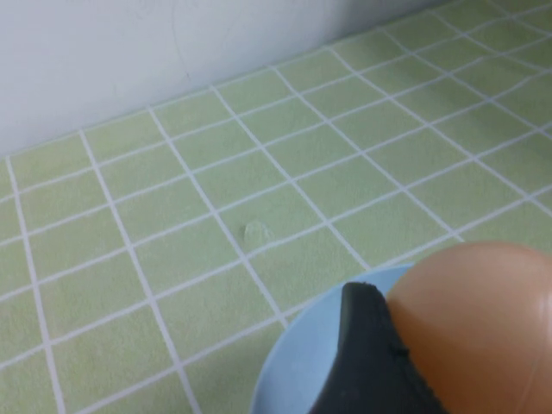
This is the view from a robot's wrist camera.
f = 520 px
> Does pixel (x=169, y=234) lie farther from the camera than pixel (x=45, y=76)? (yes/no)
no
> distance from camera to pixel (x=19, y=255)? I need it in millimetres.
322
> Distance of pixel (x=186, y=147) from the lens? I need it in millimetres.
394
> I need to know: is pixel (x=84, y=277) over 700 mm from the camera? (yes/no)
no
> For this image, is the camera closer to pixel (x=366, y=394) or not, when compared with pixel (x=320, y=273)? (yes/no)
yes
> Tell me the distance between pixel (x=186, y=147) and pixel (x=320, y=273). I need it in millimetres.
166
